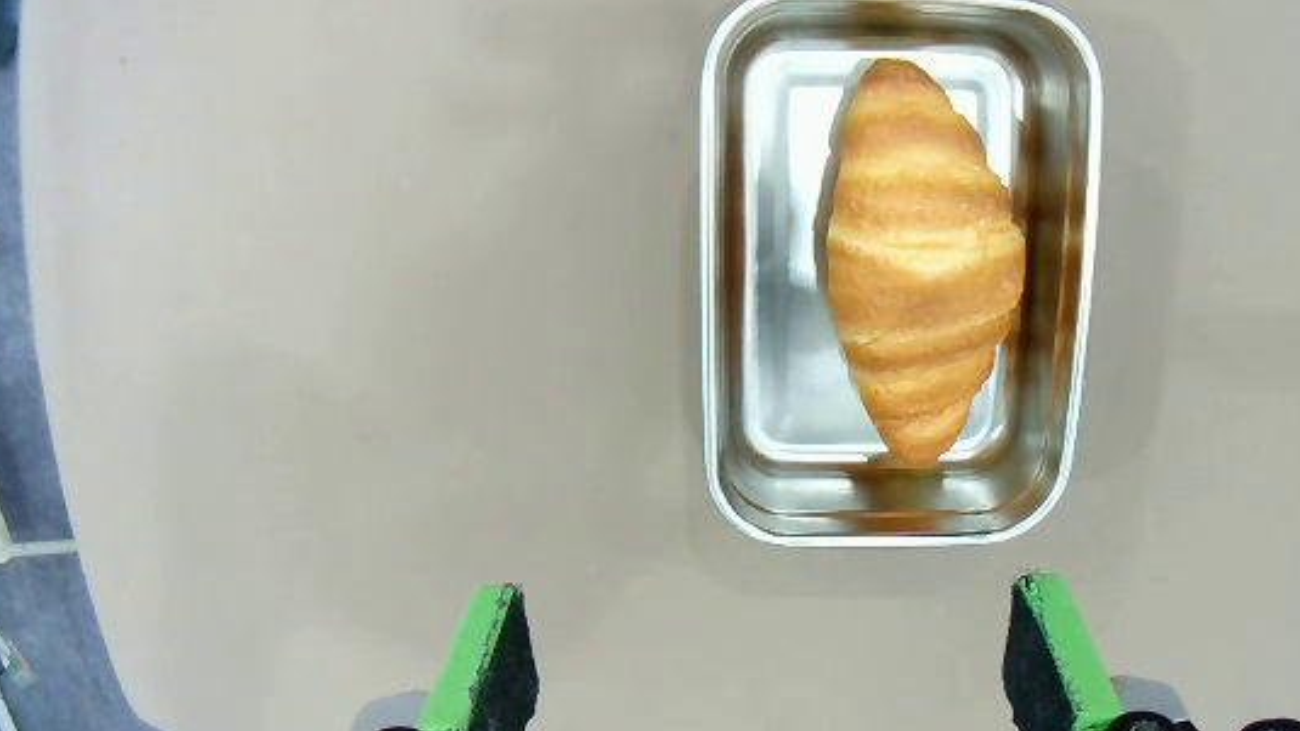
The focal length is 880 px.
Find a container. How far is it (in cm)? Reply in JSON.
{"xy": [803, 474], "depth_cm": 35.0}
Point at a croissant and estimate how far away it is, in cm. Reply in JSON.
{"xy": [922, 231], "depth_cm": 28.0}
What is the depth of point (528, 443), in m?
0.350
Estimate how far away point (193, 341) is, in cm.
34.3
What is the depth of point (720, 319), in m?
0.306
